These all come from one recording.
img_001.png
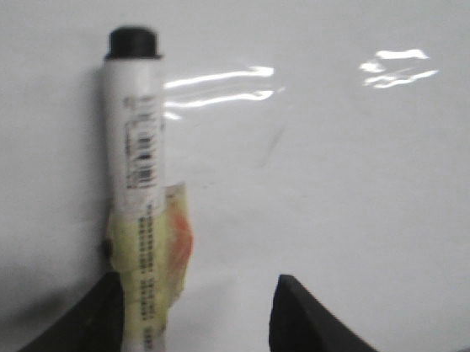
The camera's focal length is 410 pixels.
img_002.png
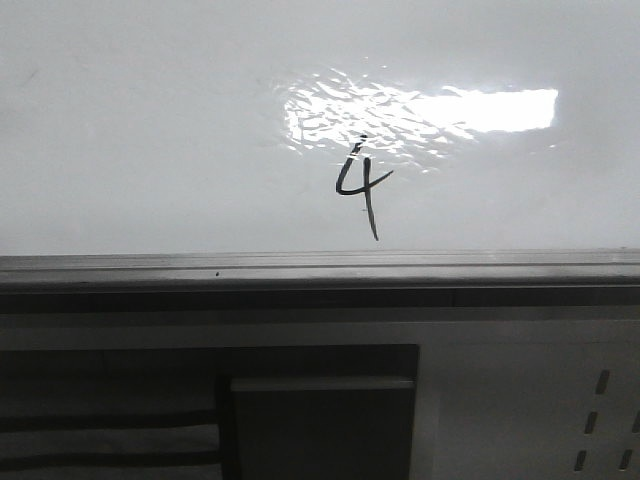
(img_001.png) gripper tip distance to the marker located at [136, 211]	1.2in
